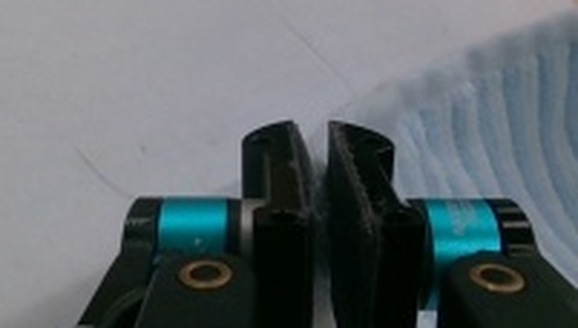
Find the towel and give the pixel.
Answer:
(562,133)

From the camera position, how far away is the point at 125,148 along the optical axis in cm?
22.0

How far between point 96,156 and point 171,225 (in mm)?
139

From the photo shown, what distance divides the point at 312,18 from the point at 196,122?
0.399 feet

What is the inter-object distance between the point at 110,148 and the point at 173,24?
0.288ft

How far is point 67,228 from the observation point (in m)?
0.189

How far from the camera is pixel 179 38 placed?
10.91 inches

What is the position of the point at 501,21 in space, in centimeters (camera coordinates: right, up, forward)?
(14.9, 10.1, 44.7)

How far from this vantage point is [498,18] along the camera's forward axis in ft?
1.466

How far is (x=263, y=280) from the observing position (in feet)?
0.266

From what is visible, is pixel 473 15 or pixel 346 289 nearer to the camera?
pixel 346 289

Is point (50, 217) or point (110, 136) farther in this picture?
point (110, 136)

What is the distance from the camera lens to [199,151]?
235mm

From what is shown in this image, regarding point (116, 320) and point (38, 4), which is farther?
point (38, 4)

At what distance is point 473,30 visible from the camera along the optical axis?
416mm

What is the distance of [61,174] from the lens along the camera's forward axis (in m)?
0.201

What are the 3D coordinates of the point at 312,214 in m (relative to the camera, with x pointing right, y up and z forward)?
(0.003, -0.007, 0.083)
